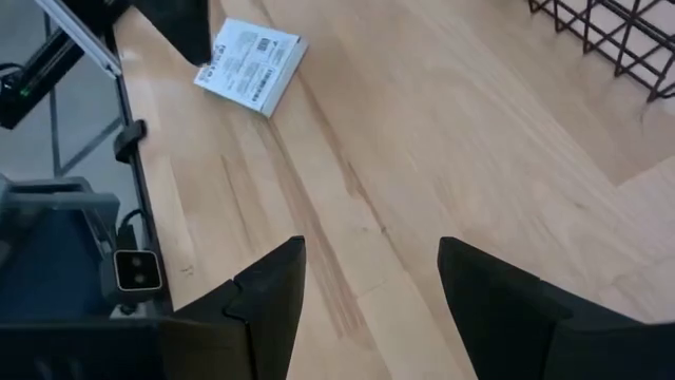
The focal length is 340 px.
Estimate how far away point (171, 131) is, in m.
0.409
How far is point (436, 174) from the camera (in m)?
0.259
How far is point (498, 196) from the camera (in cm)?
23.6
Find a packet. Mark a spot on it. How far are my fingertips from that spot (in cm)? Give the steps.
Where the fingertips would meet: pixel (372, 251), depth ≈ 10.9 cm
Packet: pixel (250, 64), depth ≈ 35.6 cm
Ahead = object depth − fingertip depth = 35.6 − 10.9 = 24.7 cm
Right of the fingertips ≈ -10.3 cm
Down from the fingertips ≈ -15.2 cm
Distance = √(ahead² + right² + down²) = √(24.7² + (-10.3)² + (-15.2)²) = 30.8 cm
